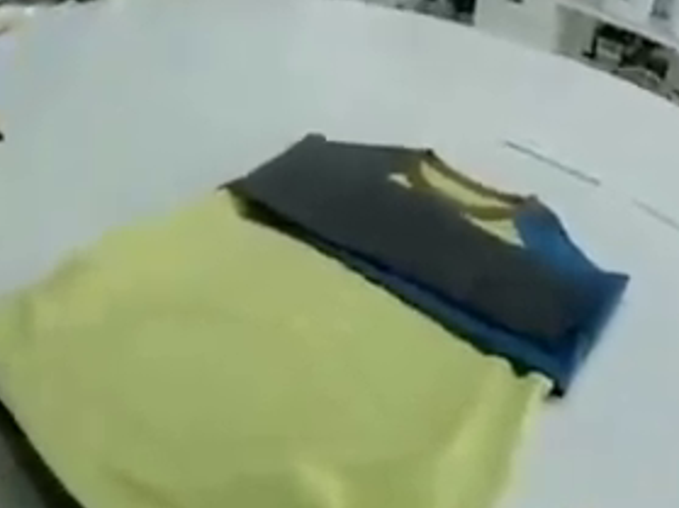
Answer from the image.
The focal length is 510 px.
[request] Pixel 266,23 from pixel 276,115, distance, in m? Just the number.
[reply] 0.508
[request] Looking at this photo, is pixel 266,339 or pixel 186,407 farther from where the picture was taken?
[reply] pixel 266,339
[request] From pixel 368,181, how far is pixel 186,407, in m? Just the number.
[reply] 0.283
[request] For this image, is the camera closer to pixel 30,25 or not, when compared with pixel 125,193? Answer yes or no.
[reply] No.
